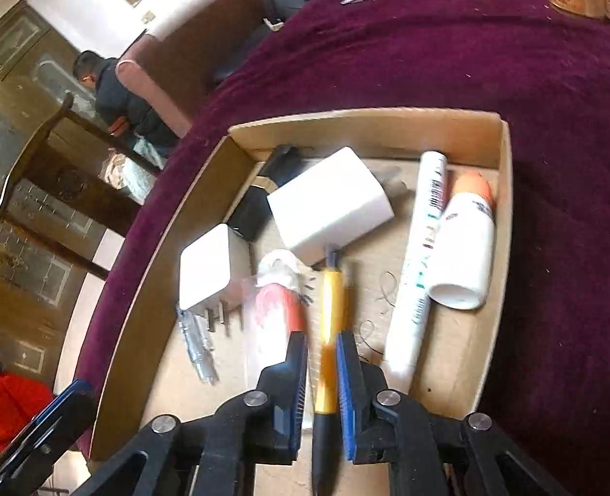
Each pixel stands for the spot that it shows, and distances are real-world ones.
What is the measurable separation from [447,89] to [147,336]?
294mm

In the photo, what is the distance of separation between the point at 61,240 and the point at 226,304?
2868 millimetres

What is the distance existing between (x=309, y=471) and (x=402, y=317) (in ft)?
0.29

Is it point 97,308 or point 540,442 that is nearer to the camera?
point 540,442

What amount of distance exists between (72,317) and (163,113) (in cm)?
203.5

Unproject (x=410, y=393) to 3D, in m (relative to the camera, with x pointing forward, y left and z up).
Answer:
(0.116, -0.046, -0.064)

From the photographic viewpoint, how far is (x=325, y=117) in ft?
0.58

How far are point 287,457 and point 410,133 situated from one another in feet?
0.54

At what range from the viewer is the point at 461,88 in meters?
0.18

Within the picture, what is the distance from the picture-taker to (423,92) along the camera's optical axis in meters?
0.20

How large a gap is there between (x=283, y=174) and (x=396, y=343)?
139mm

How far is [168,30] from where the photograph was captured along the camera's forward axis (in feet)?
3.05

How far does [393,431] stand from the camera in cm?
6.8

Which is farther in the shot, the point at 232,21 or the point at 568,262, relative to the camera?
the point at 232,21

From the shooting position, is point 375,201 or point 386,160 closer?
point 375,201

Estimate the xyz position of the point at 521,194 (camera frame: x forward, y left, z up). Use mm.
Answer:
(130, -117, 31)

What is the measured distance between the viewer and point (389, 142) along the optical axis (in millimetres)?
169

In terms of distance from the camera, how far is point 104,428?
16.1cm

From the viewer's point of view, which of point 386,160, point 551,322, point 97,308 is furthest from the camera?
point 97,308

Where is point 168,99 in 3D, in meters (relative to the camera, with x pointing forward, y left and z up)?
(1.065, 0.578, 0.629)

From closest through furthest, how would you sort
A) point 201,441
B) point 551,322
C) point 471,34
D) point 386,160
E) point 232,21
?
point 201,441 < point 551,322 < point 386,160 < point 471,34 < point 232,21

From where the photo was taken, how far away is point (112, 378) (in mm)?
173

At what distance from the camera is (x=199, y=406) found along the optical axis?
0.17m
